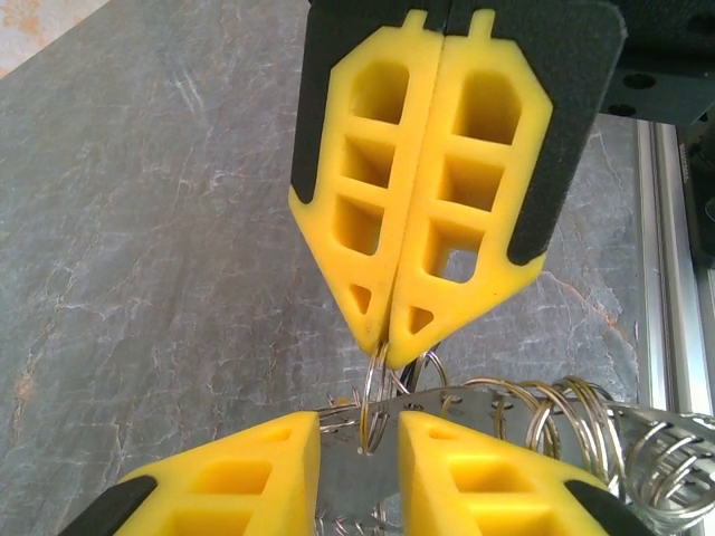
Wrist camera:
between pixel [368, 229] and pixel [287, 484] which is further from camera pixel [368, 229]
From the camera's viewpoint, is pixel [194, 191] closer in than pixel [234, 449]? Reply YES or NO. NO
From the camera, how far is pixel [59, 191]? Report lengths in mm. 396
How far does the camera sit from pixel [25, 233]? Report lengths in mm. 368
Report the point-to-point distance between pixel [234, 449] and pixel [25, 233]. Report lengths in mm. 395
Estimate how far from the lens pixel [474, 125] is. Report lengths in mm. 83
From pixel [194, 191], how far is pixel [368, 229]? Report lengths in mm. 312
